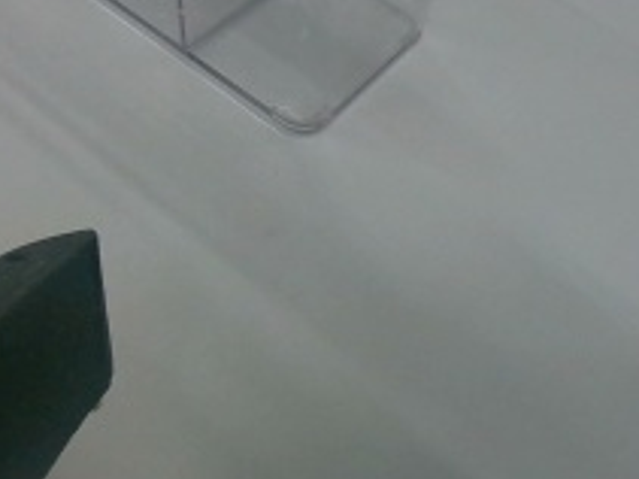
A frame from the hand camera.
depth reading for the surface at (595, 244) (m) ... 0.162
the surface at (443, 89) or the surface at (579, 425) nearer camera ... surface at (579, 425)
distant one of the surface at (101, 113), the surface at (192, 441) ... surface at (101, 113)
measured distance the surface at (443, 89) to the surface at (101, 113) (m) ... 0.091
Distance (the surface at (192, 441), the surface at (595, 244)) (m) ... 0.106
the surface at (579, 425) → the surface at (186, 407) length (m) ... 0.083
